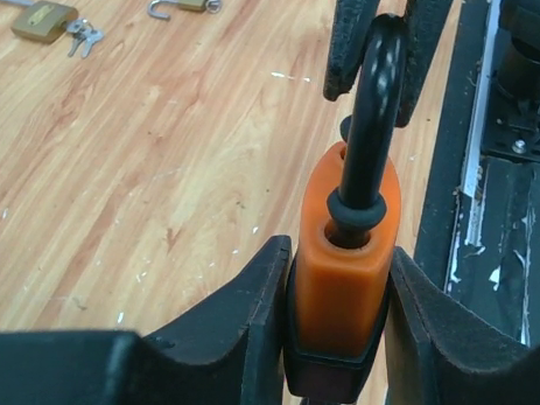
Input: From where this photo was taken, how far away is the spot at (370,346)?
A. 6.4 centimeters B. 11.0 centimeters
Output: B. 11.0 centimeters
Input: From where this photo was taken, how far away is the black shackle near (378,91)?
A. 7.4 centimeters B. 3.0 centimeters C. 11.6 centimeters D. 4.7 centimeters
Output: A. 7.4 centimeters
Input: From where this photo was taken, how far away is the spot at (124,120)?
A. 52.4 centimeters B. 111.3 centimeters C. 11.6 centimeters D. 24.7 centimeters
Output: A. 52.4 centimeters
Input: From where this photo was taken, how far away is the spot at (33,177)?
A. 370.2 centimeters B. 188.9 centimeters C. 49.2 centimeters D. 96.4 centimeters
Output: C. 49.2 centimeters
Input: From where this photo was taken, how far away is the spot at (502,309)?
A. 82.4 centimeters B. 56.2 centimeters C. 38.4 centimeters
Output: C. 38.4 centimeters
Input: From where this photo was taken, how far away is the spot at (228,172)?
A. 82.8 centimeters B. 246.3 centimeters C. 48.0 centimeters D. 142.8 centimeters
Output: C. 48.0 centimeters
